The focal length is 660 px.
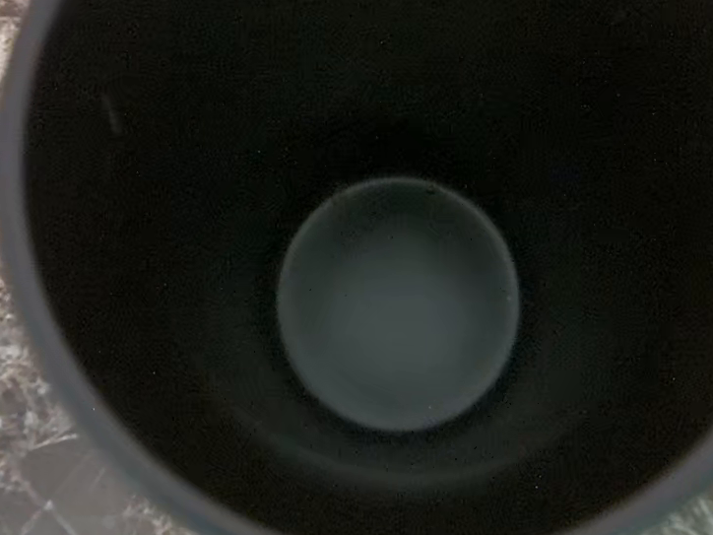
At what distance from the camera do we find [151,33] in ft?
0.281

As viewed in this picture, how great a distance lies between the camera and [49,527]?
174 millimetres

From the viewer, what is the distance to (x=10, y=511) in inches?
6.93

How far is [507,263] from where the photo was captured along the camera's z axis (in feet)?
0.465

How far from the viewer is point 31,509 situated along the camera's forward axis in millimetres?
176

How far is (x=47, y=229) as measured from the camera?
70 millimetres

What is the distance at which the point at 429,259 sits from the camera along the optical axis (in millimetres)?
144

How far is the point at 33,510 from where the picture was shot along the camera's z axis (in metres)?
0.176
